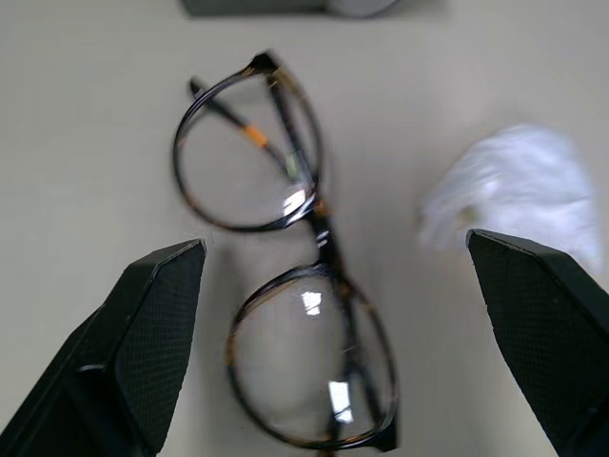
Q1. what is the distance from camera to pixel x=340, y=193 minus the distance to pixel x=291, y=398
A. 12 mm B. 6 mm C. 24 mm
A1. C.

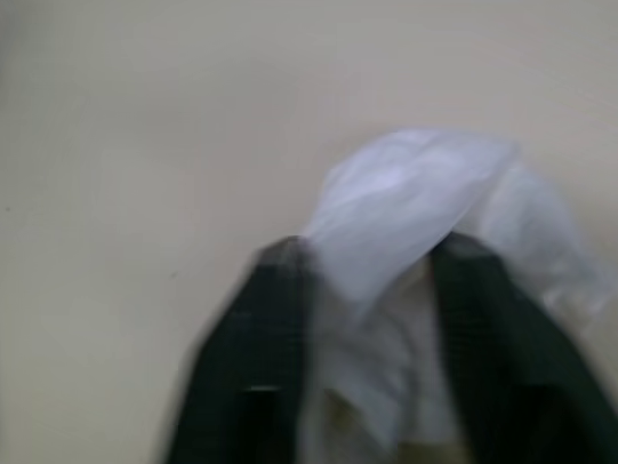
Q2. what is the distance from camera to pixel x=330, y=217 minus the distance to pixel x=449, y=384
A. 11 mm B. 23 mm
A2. B.

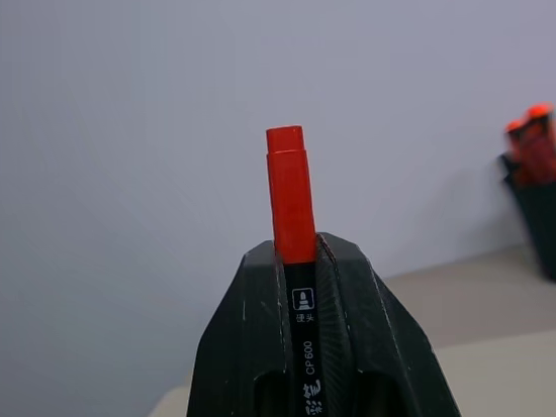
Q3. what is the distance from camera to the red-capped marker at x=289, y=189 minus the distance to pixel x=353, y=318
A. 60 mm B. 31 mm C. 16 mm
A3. B.

